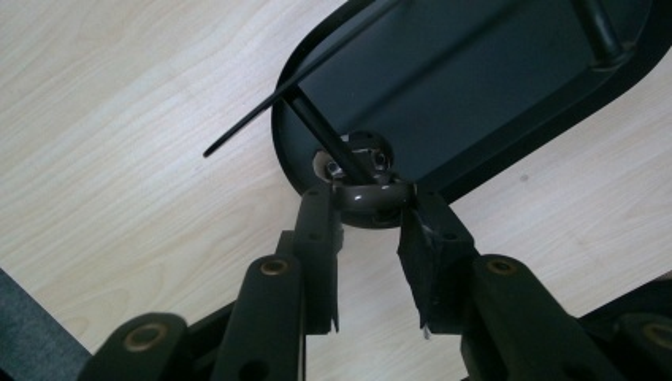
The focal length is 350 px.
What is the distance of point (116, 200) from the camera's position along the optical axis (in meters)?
0.270

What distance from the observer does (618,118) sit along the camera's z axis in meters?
0.266

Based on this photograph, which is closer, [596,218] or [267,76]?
[267,76]

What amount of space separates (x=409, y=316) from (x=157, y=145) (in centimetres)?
25.5

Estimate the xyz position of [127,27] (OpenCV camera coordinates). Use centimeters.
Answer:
(-14.4, -11.2, 23.5)

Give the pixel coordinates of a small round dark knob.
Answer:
[371,203]

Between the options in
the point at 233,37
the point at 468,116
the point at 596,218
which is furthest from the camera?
the point at 596,218

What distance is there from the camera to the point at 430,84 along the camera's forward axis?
0.830ft

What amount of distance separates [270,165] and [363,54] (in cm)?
10.7

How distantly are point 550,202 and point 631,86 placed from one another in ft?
0.334

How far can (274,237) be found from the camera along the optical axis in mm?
284

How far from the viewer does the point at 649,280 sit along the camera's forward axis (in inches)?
12.08

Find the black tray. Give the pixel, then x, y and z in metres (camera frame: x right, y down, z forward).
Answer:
(507, 88), at (0.128, -0.077, 0.256)

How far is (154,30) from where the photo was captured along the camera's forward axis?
0.236m

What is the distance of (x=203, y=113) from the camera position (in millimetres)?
253

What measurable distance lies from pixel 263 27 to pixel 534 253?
28.4cm

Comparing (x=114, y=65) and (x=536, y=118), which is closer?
(x=114, y=65)

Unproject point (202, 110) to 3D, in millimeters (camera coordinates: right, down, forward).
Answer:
(-99, -59, 252)

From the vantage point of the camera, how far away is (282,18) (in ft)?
0.776
